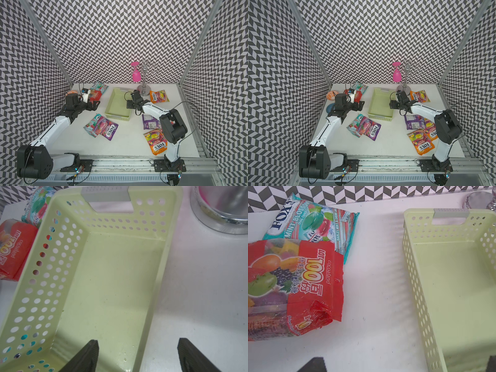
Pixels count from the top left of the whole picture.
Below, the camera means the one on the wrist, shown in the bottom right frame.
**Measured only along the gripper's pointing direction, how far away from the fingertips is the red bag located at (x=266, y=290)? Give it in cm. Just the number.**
13.4

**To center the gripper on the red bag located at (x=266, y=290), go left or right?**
left

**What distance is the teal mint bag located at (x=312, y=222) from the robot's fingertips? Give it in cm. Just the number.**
34.7

